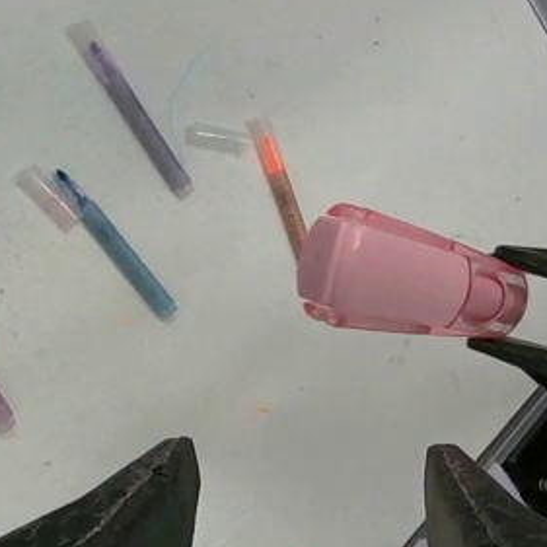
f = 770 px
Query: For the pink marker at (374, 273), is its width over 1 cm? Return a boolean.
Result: True
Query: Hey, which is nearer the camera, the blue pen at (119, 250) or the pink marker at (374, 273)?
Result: The pink marker.
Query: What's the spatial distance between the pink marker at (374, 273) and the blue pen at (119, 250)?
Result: 12.7 in.
